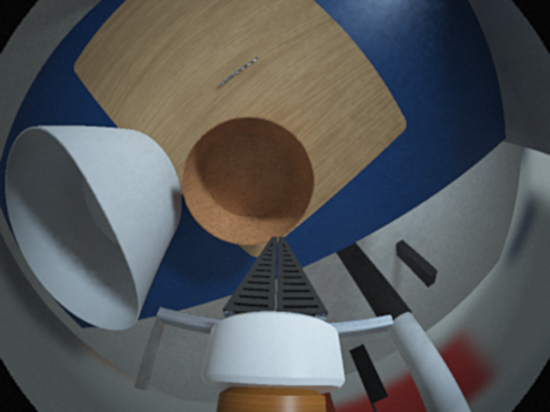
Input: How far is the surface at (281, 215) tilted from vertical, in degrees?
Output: 15
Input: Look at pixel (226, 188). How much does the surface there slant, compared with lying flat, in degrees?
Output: 0
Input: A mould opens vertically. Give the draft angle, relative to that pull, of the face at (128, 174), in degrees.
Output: 4
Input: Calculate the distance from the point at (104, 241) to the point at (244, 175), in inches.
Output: 10
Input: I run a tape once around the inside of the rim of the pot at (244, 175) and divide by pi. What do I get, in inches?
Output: 5
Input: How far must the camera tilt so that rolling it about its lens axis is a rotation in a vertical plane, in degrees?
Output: 68
